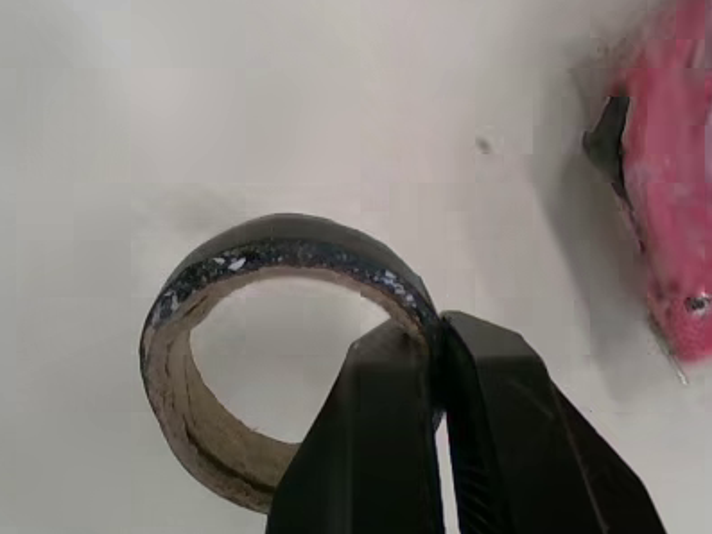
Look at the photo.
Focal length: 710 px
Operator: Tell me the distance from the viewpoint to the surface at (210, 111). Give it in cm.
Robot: 10.8 cm.
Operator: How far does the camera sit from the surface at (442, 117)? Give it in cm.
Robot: The surface at (442, 117) sits about 10.8 cm away.
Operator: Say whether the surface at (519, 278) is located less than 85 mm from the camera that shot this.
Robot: no
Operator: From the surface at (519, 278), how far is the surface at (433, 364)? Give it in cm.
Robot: The distance is about 3.3 cm.
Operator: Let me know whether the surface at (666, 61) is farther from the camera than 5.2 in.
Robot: no
